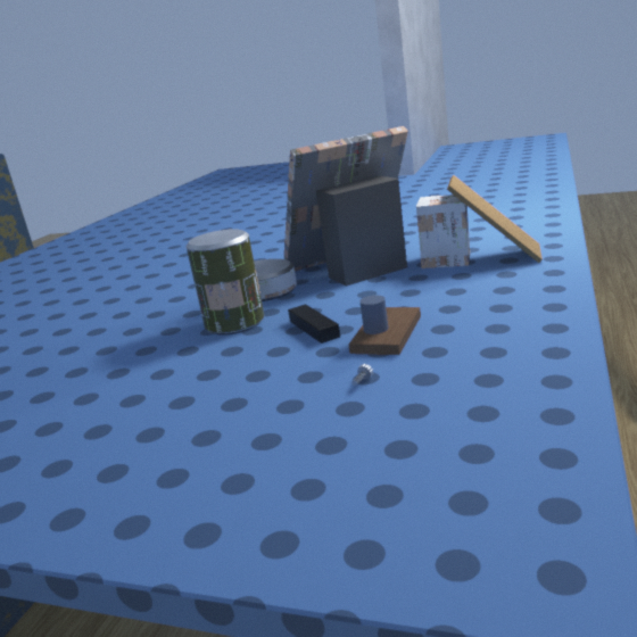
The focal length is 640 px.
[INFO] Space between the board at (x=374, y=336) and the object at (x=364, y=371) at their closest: 4.8 cm
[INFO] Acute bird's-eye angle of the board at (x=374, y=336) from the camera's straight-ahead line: 24°
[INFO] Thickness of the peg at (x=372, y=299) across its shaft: 2.6 cm
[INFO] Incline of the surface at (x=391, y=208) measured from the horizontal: 90°
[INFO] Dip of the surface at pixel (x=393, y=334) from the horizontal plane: 1°
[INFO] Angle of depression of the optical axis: 21°
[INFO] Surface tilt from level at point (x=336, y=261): 90°
